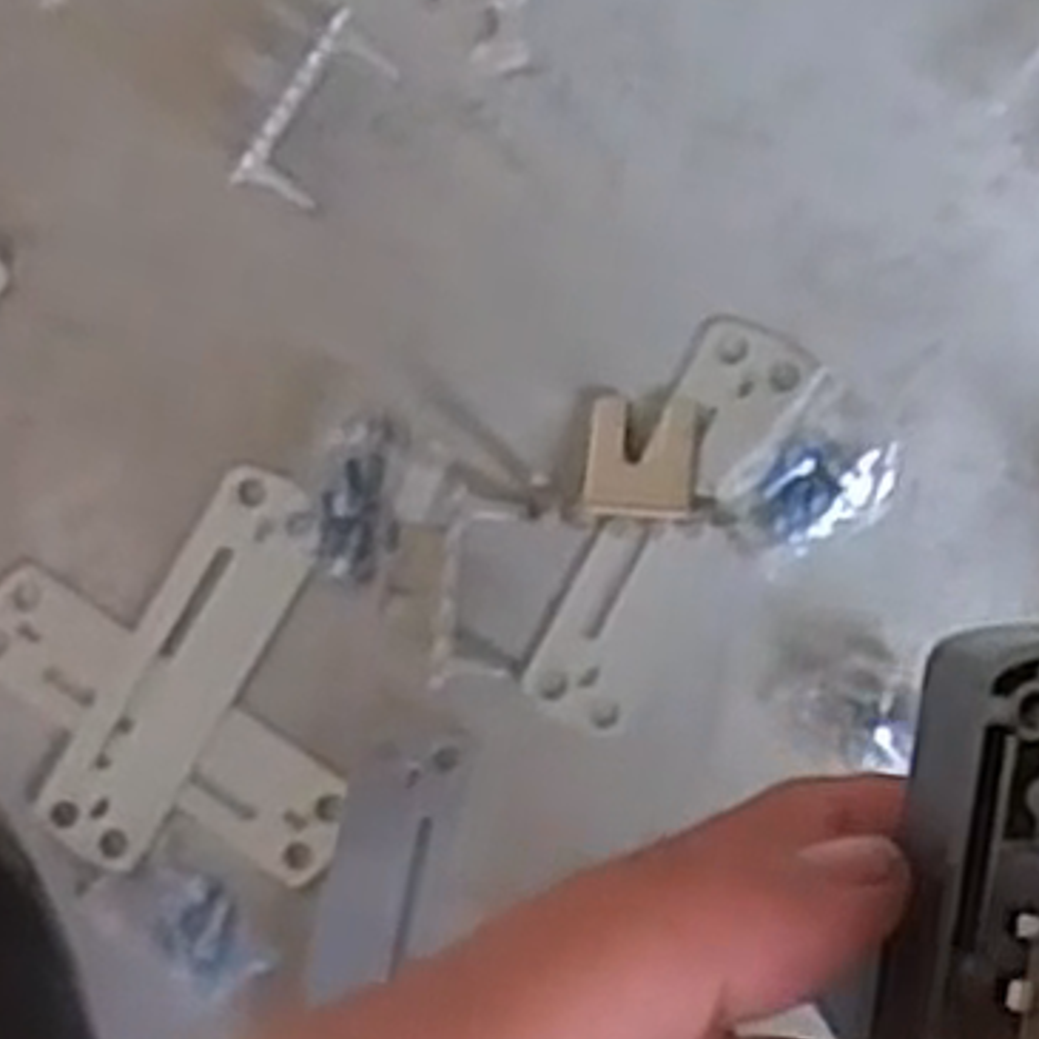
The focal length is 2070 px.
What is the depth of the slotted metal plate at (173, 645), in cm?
46.6
